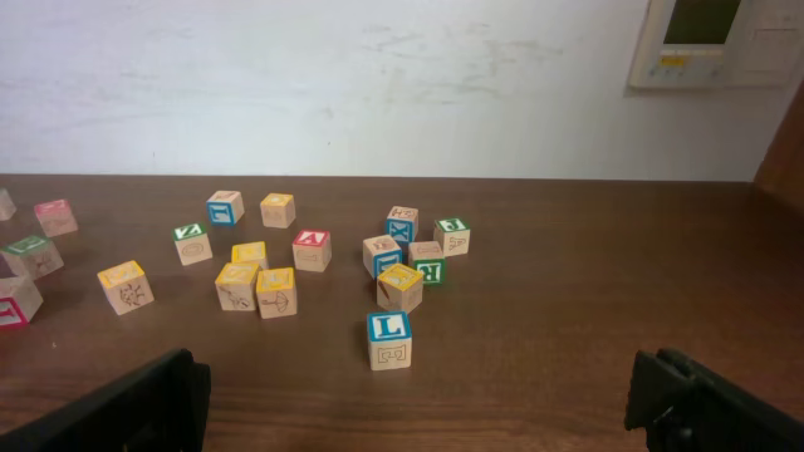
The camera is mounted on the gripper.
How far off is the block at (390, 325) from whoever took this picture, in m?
0.304 m
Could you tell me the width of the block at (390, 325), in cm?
3.1 cm
